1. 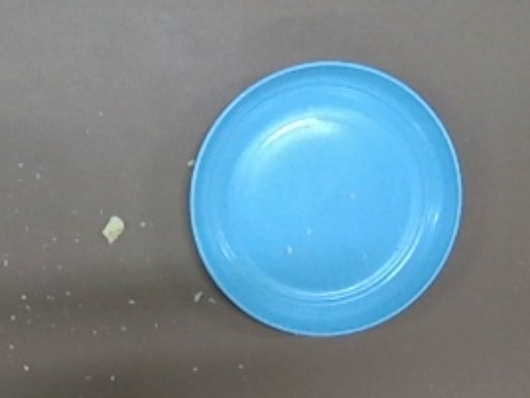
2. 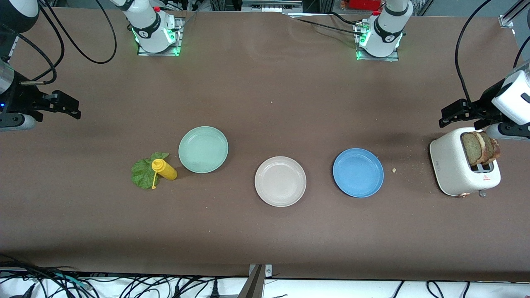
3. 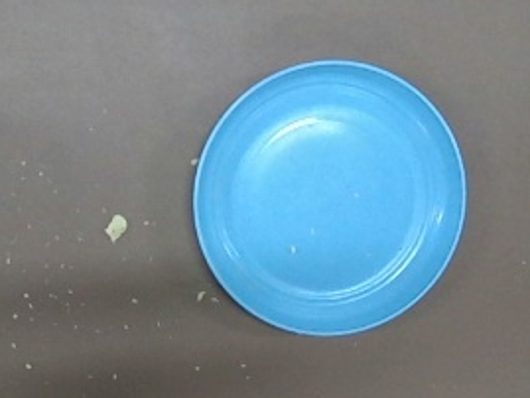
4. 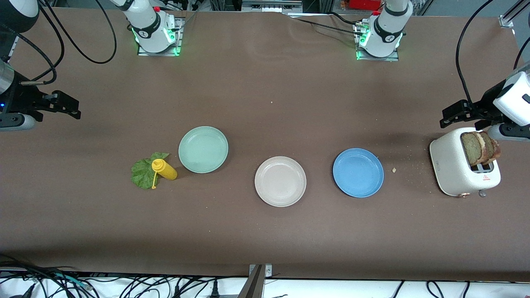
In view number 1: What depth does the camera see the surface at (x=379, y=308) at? ~576 mm
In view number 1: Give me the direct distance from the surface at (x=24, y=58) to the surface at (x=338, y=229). ~260 mm
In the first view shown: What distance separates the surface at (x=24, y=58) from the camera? ~535 mm
